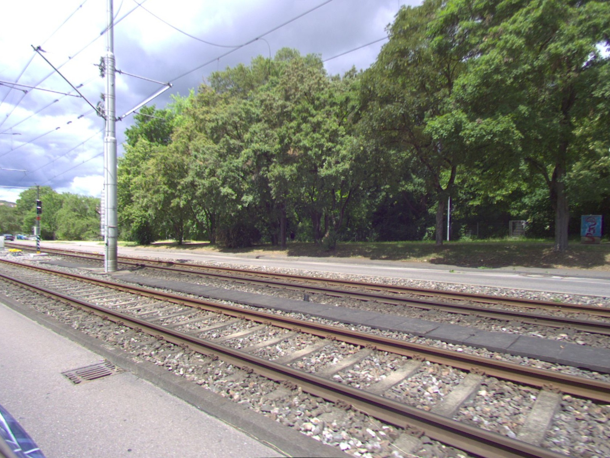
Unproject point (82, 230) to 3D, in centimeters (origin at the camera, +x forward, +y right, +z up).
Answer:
(7545, -4424, -23)

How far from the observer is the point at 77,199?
7792 centimetres

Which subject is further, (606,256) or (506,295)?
(606,256)

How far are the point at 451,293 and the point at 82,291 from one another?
927 centimetres

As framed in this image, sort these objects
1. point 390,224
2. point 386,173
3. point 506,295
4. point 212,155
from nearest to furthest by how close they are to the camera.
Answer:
point 506,295, point 386,173, point 212,155, point 390,224

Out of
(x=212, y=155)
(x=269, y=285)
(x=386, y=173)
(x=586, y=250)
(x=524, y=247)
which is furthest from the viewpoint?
(x=212, y=155)

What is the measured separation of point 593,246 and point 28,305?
18752mm

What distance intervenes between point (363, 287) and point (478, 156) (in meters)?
8.86

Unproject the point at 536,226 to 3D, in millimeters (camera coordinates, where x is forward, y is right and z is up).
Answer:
(26359, 15972, 153)

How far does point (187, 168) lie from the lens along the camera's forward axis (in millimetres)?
27606

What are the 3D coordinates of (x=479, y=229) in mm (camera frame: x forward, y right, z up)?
(36069, 16491, -22)

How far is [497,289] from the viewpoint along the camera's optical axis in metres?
8.26

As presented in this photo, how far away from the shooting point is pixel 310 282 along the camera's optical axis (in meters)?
10.8

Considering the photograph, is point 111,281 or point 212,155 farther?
point 212,155

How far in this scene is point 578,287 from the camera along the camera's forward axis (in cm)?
904

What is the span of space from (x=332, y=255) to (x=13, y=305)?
14460mm

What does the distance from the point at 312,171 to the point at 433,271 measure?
8.58m

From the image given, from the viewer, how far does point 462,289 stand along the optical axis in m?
8.60

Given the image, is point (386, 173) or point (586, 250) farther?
point (386, 173)

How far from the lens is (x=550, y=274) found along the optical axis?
39.0 feet

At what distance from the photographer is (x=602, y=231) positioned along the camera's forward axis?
703 inches

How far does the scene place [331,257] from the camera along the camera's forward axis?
19.6 m

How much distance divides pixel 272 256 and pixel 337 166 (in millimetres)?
7090
